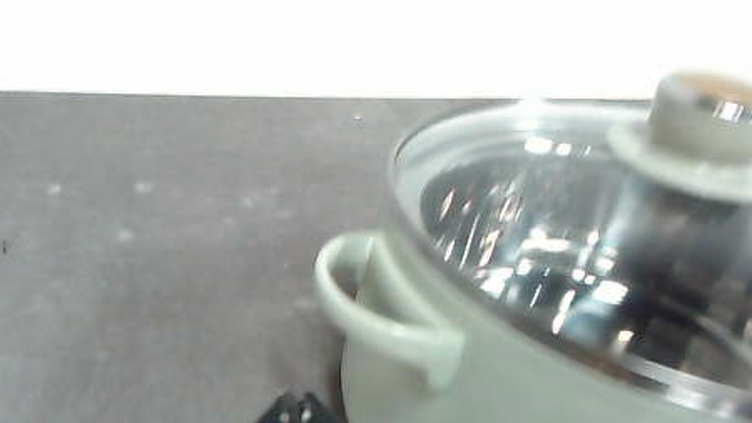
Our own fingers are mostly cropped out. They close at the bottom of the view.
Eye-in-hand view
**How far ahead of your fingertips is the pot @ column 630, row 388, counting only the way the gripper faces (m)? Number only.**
0.087

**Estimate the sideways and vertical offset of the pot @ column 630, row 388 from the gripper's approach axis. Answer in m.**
0.101 right, 0.044 down

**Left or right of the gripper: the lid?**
right

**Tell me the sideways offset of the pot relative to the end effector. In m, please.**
0.101 right

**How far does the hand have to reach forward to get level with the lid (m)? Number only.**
0.292

